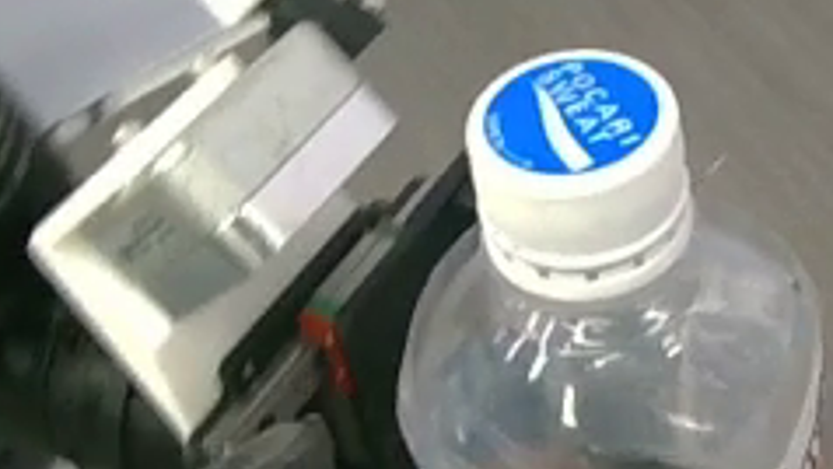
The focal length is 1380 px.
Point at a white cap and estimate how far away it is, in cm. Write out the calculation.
Location: (582, 180)
Edges: (559, 52), (600, 297)
Size in pixels = sqrt((600 - 559)^2 + (297 - 52)^2) = 248 px
Physical size: about 3.4 cm
Depth = focal length * physical size / size in pixels = 1380 * 3.4 / 248 = 18.9 cm
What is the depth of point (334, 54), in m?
0.23
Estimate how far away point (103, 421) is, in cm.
28.5
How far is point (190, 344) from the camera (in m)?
0.24
